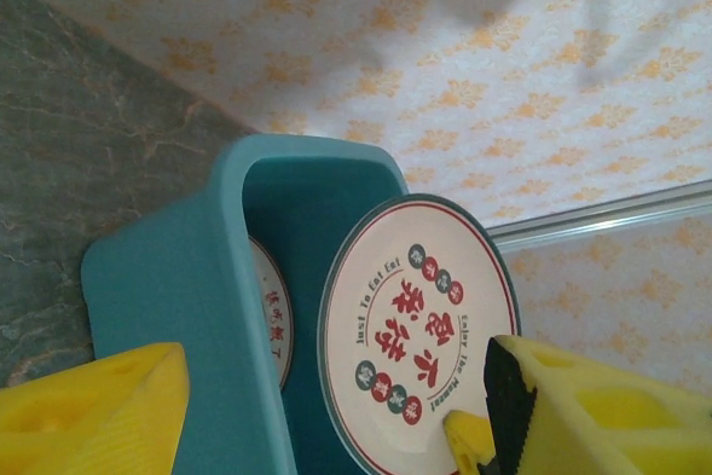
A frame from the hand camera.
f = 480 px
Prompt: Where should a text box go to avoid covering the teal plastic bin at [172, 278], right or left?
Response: right

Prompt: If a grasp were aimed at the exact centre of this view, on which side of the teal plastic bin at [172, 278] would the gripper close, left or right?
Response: right

